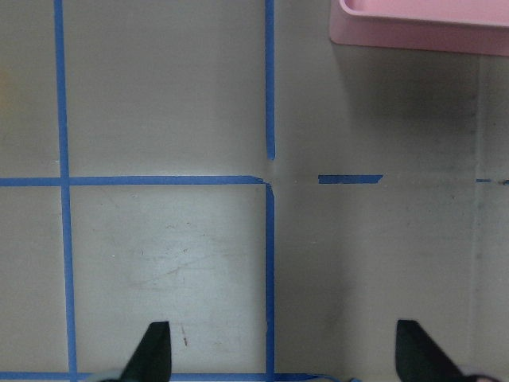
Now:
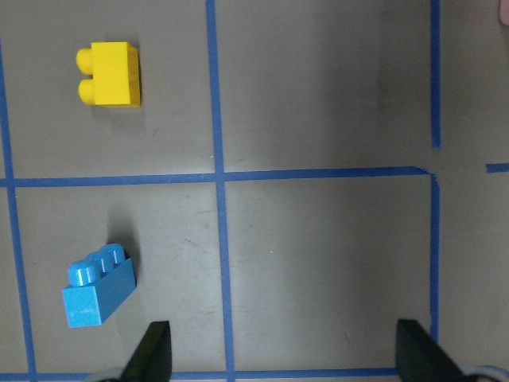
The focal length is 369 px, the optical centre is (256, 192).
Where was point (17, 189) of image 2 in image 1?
out of view
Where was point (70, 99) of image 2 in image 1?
out of view
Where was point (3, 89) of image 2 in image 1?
out of view
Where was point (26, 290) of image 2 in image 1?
out of view
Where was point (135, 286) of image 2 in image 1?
out of view
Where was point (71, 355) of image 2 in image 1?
out of view
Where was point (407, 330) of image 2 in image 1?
on the gripper
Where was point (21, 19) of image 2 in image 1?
out of view
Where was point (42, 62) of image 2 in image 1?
out of view
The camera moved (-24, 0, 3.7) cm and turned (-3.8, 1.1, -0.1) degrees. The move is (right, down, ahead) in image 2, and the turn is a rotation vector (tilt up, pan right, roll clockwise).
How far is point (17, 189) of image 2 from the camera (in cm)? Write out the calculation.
In image 1: out of view, so can't triangulate
Estimated depth ≈ 39.7 cm
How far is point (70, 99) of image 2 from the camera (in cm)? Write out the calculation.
In image 1: out of view, so can't triangulate
Estimated depth ≈ 38.2 cm
